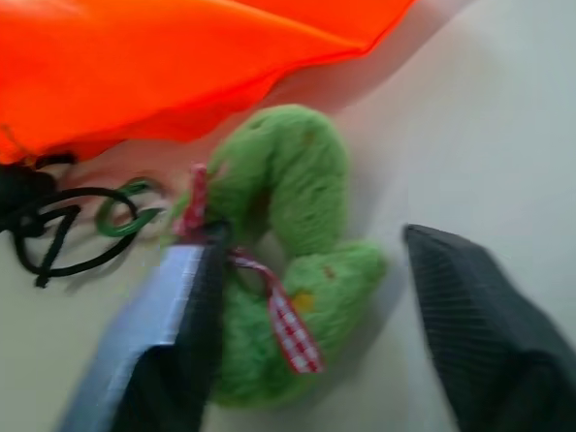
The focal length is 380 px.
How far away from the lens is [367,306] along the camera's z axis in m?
0.099

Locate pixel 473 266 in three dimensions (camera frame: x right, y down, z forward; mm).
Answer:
(36, 10, 75)

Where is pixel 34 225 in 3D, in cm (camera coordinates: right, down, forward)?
(-8.4, 0.3, 12.4)

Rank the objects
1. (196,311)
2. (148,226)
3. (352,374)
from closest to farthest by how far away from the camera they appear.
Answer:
(196,311) → (352,374) → (148,226)

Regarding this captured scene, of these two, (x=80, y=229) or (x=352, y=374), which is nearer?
(x=352, y=374)

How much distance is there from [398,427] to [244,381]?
3.6 centimetres

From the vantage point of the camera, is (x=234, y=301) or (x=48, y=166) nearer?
(x=234, y=301)

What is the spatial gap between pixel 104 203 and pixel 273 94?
0.069 m

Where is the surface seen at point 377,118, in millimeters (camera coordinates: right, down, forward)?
(30, -33, 131)

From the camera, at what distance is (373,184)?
0.385 ft

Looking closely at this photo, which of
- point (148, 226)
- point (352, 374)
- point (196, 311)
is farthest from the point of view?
point (148, 226)

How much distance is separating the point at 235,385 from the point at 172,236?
4.3 cm

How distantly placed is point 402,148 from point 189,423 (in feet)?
0.323

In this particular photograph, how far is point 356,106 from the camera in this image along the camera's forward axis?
133mm

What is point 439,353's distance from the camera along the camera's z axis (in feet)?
0.264

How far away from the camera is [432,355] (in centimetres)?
8.4

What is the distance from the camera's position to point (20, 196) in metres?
0.122

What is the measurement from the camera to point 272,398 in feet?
0.283

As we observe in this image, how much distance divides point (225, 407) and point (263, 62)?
0.320 ft

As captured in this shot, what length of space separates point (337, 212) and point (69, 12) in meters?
0.098

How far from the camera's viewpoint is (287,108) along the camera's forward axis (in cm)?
10.1

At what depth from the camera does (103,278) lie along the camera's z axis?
114mm
